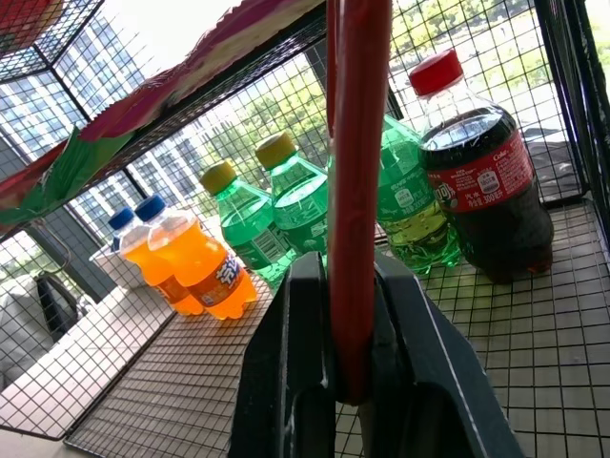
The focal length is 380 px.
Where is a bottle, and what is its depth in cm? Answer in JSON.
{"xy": [475, 157], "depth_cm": 22.3}
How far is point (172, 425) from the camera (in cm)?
33.0
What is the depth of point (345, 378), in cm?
6.5
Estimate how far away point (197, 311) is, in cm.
48.7
